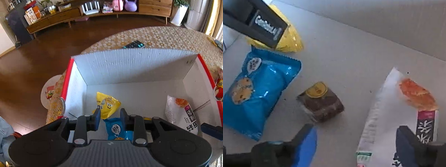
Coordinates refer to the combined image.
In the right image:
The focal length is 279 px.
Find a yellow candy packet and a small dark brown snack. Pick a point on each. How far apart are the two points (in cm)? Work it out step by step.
Yellow candy packet: pixel (290, 40), depth ≈ 28.4 cm
Small dark brown snack: pixel (320, 104), depth ≈ 23.5 cm
Difference across the image ≈ 7.1 cm
Depth difference = 28.4 − 23.5 = 4.9 cm
Total distance = √(difference across the image² + depth difference²) = √(7.1² + 4.9²) = 8.6 cm
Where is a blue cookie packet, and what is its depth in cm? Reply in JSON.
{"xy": [256, 90], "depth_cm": 22.9}
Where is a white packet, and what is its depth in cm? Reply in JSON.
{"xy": [382, 123], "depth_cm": 22.1}
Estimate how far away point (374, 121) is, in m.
0.223
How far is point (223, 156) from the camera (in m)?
0.080
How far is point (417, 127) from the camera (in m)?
0.214
